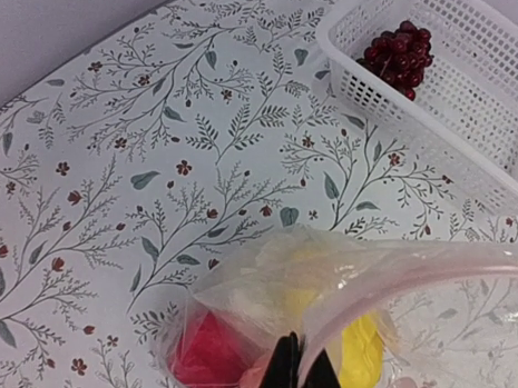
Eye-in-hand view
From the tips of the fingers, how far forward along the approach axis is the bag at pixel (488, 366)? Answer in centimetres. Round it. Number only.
15

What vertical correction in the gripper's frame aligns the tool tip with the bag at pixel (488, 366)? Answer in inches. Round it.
down by 10

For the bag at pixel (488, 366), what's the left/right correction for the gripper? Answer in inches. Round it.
right by 8

